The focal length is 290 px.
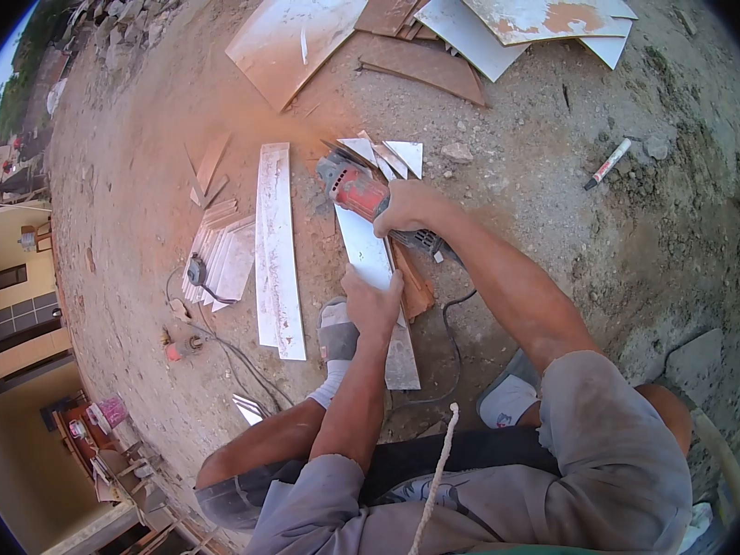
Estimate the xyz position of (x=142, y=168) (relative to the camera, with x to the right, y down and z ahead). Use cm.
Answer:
(-96.9, -47.2, 85.6)

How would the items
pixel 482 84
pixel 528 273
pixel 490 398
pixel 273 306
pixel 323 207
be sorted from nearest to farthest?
pixel 528 273
pixel 482 84
pixel 490 398
pixel 323 207
pixel 273 306

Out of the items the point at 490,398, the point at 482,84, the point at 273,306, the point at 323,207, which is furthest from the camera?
the point at 273,306

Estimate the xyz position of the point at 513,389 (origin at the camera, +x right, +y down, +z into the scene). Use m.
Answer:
(0.258, 0.200, 0.438)

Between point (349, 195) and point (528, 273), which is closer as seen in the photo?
point (528, 273)

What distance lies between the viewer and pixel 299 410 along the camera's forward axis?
44.7cm

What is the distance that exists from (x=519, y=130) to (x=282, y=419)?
646mm

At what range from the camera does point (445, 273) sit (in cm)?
52.2

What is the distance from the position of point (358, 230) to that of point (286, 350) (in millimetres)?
368

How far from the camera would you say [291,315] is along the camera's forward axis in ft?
2.129

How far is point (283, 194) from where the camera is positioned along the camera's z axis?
23.37 inches

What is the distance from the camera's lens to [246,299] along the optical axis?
2.370ft

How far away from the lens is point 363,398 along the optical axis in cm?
37.2

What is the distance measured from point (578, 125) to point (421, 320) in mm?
496

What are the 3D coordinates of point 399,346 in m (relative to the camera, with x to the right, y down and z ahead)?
(0.056, 0.131, 0.530)

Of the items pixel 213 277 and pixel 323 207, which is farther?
pixel 213 277

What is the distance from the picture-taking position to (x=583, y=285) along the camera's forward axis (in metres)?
0.421

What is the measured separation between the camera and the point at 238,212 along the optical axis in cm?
68.0

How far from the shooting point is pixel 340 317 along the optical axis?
22.81 inches

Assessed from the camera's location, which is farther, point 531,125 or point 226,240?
point 226,240

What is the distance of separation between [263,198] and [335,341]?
354 millimetres

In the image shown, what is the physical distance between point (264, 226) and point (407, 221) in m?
0.389

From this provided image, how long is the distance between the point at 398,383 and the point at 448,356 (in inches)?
4.63
